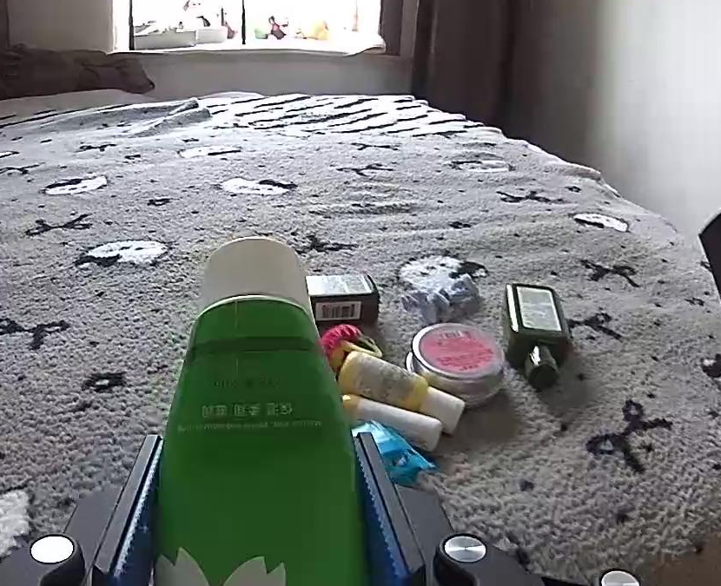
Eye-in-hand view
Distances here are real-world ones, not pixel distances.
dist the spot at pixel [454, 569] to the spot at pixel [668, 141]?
170.8cm
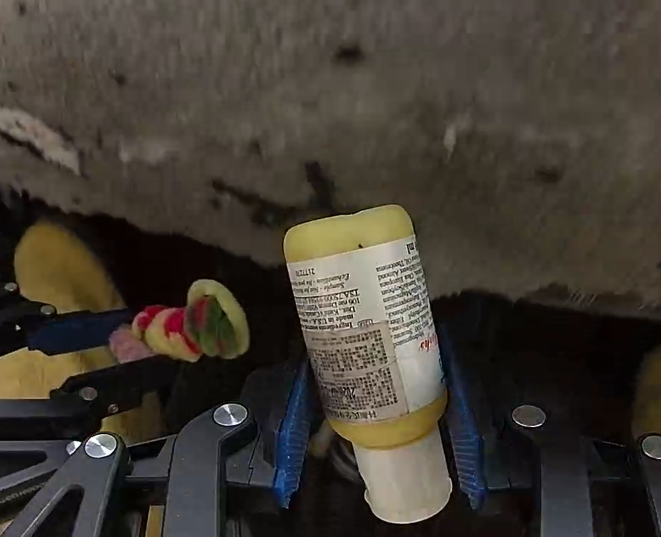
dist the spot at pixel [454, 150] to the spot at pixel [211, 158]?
10.2cm
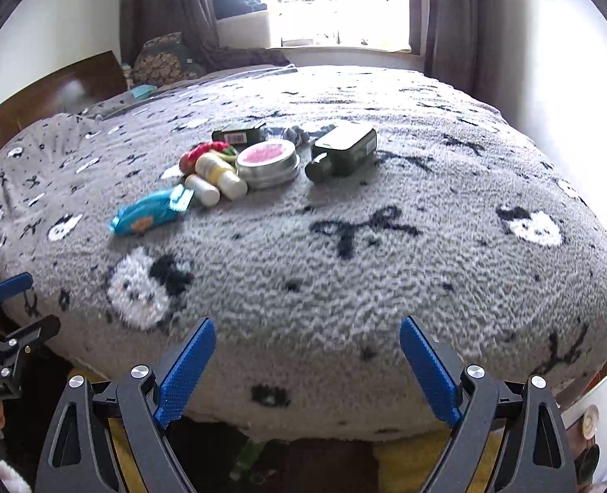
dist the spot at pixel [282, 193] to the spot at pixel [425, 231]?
13.4cm
